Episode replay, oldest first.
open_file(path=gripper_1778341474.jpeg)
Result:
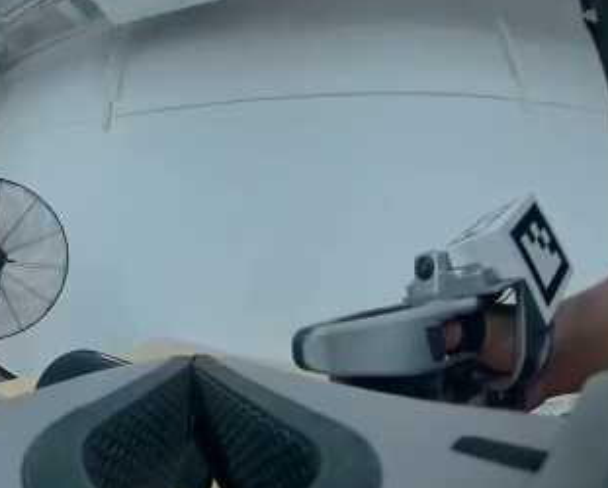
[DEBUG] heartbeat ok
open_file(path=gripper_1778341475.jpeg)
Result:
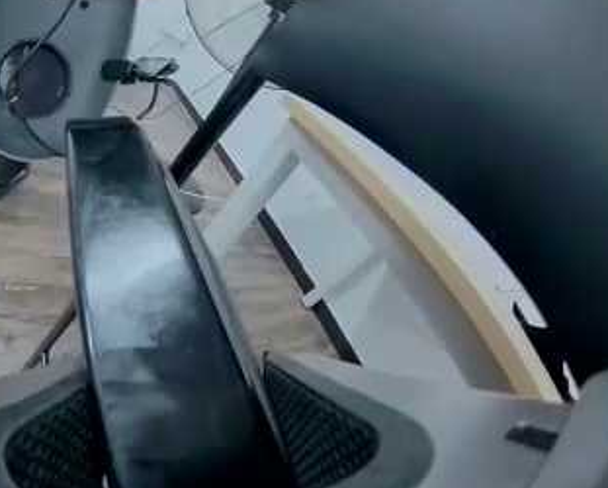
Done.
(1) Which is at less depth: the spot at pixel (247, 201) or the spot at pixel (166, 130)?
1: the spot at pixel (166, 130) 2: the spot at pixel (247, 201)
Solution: 2
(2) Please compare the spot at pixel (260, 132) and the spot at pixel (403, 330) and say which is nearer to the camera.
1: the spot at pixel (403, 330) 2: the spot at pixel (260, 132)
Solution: 1
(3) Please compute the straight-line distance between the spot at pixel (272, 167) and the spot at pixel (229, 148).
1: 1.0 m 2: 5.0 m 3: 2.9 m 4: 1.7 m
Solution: 4
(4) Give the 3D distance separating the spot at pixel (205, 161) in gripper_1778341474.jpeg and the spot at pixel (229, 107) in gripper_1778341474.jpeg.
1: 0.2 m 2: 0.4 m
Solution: 2
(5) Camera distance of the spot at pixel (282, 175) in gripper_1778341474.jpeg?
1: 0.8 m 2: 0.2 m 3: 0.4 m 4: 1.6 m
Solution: 4
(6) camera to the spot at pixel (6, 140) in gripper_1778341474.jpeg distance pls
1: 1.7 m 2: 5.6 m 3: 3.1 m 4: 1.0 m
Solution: 1
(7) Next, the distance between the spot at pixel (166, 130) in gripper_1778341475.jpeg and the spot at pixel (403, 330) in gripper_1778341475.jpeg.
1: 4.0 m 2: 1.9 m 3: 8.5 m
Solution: 2
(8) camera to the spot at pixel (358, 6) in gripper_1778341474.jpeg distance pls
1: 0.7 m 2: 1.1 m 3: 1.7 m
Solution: 3
